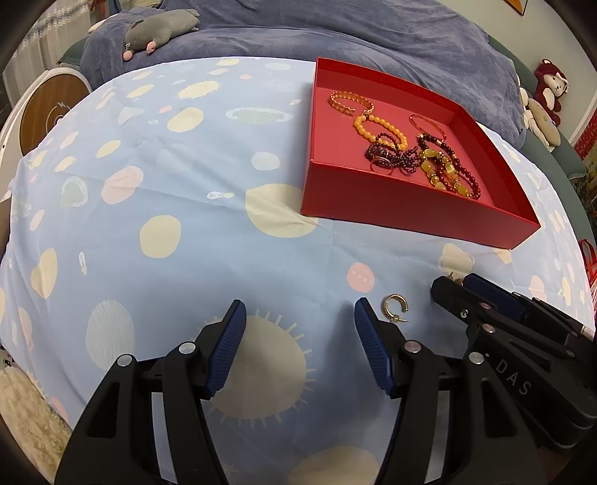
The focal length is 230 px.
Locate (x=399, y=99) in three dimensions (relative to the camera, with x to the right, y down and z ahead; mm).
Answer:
(149, -212, 270)

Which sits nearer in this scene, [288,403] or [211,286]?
[288,403]

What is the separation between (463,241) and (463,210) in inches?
1.88

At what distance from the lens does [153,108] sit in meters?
0.222

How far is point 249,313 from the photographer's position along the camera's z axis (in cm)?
12.2

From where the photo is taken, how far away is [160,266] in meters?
0.128

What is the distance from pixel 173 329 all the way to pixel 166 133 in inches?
7.67

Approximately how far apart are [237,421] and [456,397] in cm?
10.4

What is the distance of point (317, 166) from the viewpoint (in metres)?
0.117

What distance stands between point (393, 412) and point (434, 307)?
0.250 ft

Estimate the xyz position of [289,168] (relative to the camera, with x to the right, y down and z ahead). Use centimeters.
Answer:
(-0.7, -6.0, 18.0)

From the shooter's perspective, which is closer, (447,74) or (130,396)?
(130,396)

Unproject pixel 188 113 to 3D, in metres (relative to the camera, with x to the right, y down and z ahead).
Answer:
(-0.129, -0.150, 0.214)

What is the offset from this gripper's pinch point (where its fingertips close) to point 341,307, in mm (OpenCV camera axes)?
(25, 3, -1)

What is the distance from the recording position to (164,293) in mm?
120

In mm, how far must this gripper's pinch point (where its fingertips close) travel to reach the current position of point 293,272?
18

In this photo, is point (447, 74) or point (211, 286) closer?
point (211, 286)

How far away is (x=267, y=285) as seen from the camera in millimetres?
131

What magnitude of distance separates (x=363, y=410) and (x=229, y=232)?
13.7cm

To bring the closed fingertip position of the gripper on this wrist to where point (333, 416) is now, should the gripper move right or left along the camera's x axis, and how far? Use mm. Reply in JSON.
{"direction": "right", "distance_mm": 19}

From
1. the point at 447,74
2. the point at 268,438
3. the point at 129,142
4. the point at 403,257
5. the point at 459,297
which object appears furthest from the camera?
the point at 447,74

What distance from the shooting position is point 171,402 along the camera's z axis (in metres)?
0.047

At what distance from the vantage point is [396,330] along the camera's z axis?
0.084 meters

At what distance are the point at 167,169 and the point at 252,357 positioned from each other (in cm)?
16.3

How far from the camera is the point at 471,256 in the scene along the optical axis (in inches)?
6.25

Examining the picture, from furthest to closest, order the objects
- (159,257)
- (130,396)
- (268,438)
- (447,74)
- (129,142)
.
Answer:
1. (447,74)
2. (129,142)
3. (159,257)
4. (268,438)
5. (130,396)

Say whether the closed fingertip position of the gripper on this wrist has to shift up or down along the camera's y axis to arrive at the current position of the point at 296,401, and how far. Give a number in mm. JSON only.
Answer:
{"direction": "down", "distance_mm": 50}
